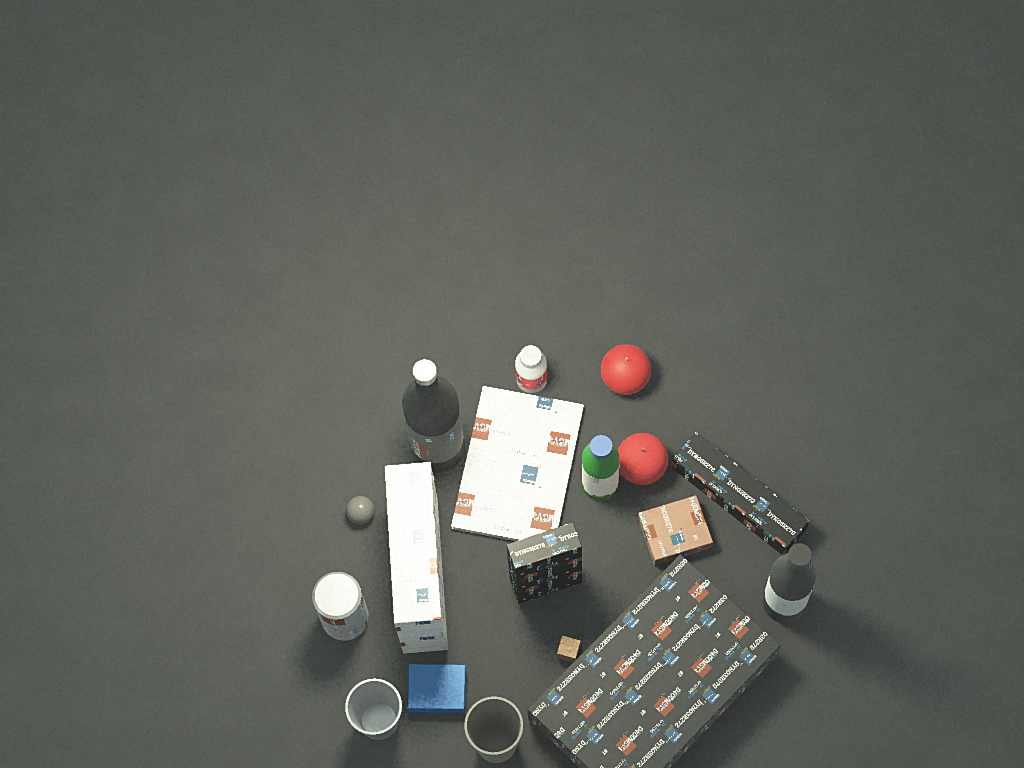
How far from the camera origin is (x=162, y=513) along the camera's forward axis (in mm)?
3129

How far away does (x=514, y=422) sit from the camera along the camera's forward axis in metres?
3.149

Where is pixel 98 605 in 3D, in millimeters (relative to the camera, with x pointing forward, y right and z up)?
(3083, -578, -310)

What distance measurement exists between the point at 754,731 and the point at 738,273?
67.9 centimetres

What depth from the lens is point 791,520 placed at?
3056 mm

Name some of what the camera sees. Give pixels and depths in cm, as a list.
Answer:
- book (517,465): 312.6 cm

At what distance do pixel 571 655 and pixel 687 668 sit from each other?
0.162m

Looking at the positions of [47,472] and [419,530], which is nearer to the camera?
[419,530]

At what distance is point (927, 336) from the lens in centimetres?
319.3

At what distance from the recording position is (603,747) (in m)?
2.932

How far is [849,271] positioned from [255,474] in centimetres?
91.4

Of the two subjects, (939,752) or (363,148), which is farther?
(363,148)

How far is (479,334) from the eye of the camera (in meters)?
3.213

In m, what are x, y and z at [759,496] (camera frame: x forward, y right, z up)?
(3.070, 0.345, -0.157)

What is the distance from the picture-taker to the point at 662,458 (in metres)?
3.078

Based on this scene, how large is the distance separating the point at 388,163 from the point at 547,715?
889mm

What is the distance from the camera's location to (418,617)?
9.497 feet

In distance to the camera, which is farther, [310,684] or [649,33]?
[649,33]
